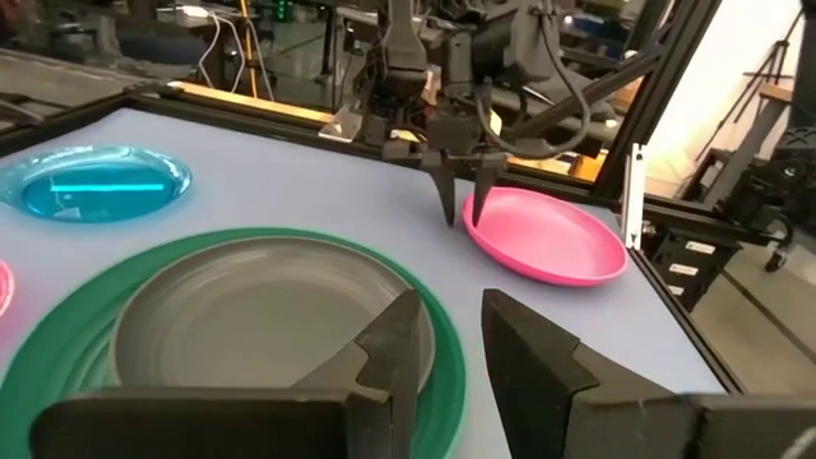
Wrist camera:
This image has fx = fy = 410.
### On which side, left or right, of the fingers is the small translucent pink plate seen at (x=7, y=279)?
Left

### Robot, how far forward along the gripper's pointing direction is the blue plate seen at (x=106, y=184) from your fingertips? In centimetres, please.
Around 30.9 centimetres

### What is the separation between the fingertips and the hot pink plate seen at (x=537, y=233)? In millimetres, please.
Around 431 millimetres

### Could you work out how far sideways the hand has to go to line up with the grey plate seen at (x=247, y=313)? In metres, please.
Left by 0.125 metres

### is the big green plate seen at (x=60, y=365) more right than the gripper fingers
No

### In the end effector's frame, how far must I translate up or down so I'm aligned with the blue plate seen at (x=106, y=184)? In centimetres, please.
Down by 3.9 centimetres

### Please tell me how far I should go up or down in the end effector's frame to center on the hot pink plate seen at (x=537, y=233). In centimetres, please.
Down by 12.1 centimetres

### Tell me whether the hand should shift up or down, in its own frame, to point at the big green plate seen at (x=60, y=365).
Down

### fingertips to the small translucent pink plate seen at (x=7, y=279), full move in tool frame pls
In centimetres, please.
Left by 28.9 centimetres, down by 7.0 centimetres, forward by 15.5 centimetres

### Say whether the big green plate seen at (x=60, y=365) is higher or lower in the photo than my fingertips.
Lower

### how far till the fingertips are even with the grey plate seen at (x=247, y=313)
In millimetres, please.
Around 154 millimetres

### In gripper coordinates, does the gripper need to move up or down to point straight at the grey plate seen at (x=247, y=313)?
Down

